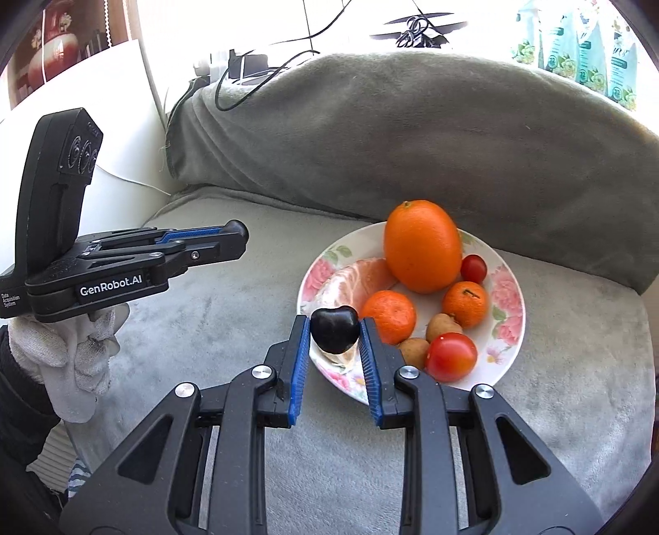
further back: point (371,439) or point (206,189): Point (206,189).
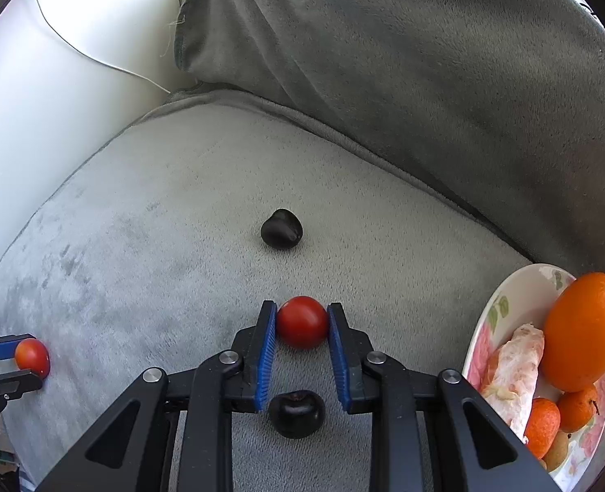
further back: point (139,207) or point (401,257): Point (139,207).
